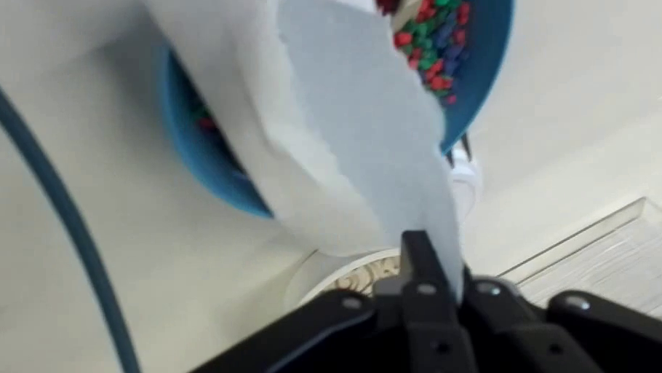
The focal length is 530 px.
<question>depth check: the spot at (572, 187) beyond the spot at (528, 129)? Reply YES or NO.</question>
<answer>YES</answer>
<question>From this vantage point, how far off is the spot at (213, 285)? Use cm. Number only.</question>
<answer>41</answer>
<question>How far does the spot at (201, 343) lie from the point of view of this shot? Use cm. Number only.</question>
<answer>44</answer>
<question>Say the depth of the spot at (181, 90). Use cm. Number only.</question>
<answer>24</answer>
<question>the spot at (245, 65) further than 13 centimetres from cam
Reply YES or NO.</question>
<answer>YES</answer>
